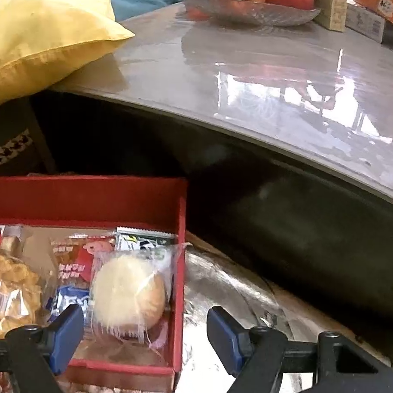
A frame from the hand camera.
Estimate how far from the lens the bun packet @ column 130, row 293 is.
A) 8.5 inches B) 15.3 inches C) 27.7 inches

A)

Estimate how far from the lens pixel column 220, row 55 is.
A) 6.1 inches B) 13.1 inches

B)

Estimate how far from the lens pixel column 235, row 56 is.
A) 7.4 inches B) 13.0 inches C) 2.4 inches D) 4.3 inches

B)

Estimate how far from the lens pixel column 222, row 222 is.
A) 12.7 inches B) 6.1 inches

A)

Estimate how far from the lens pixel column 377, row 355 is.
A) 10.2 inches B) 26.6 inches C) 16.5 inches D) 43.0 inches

A)

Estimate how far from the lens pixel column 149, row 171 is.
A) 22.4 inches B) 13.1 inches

B)

